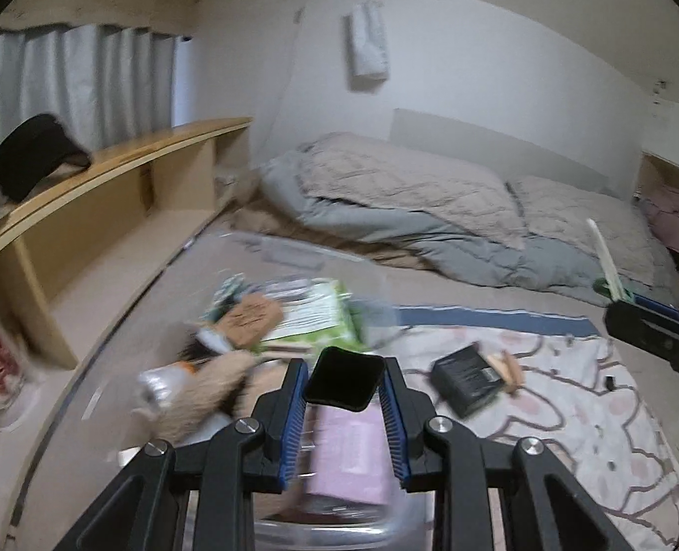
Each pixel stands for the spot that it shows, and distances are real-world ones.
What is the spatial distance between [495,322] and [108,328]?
811 mm

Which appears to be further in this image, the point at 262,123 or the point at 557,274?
the point at 262,123

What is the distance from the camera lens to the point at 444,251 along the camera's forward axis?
79.4 centimetres

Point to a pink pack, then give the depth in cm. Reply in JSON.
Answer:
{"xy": [351, 452], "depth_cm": 20.9}

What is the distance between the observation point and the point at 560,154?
1.03 metres

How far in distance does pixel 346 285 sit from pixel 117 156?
48.5cm

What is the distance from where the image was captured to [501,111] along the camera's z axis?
0.99m

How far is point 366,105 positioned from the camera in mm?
1040

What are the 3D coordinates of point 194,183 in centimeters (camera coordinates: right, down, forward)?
(-46.5, -30.3, 87.9)

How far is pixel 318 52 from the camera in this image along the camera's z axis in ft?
3.06

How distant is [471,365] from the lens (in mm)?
459

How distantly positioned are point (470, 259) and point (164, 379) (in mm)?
774

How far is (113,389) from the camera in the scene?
0.19m

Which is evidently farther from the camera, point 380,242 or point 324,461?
point 380,242

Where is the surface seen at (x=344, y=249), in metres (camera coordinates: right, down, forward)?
(0.014, -0.070, 0.838)

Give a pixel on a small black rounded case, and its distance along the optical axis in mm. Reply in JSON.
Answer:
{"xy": [345, 378], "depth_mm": 103}

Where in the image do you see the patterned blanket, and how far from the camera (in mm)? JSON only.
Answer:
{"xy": [568, 422], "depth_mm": 395}

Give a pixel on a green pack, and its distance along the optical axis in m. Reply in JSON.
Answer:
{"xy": [314, 313], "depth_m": 0.362}

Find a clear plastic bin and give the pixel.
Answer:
(344,536)

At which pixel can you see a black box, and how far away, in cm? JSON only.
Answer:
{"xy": [466, 377], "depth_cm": 43.8}

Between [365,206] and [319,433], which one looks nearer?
[319,433]

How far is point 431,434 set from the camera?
71 millimetres

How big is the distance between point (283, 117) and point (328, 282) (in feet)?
3.04
